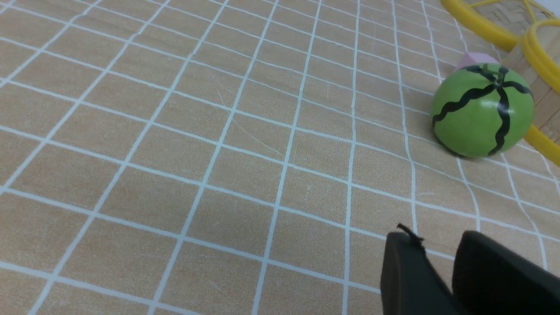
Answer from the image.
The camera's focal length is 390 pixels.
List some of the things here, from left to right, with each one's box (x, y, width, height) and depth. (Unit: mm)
1. yellow basket: [441, 0, 115, 52], 544 mm
2. pink block: [454, 52, 45, 20], 403 mm

